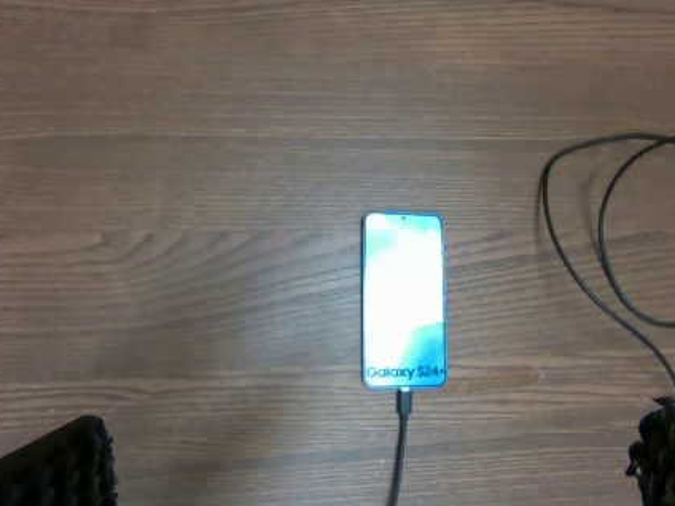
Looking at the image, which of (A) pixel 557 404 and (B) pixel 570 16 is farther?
(B) pixel 570 16

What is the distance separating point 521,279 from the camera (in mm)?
493

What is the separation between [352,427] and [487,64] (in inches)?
15.15

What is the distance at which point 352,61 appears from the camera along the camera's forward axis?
512 millimetres

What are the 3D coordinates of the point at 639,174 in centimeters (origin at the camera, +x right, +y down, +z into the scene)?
(31.9, -8.3, 53.2)

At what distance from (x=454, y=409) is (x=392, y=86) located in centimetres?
31.5

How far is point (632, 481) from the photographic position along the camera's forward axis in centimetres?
47.2

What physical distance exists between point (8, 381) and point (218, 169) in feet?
0.80

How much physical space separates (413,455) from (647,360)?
10.05 inches

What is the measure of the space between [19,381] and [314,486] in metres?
0.25

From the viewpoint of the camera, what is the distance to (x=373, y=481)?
44.2cm

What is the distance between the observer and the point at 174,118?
18.83 inches

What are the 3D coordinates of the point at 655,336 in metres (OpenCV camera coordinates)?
(0.319, 0.084, 0.501)

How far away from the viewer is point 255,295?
45.8 centimetres

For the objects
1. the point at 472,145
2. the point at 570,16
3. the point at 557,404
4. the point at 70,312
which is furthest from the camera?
the point at 570,16

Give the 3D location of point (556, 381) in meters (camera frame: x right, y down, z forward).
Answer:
(0.208, 0.122, 0.480)

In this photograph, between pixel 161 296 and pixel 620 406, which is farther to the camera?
pixel 620 406

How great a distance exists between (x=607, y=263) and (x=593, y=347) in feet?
0.28

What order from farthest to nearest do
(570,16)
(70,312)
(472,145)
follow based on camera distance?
(570,16) → (472,145) → (70,312)

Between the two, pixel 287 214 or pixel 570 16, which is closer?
pixel 287 214

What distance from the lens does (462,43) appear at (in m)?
0.53

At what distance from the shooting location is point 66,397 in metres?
0.42

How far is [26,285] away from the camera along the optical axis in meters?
0.44
